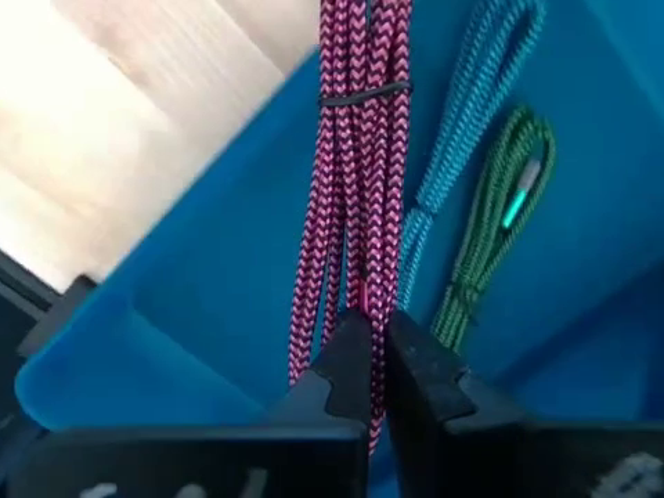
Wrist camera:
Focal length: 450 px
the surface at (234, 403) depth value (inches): 9.3
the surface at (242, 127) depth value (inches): 7.1
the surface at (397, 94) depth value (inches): 3.9
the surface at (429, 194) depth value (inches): 7.2
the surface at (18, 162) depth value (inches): 7.4
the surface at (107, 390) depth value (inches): 7.4
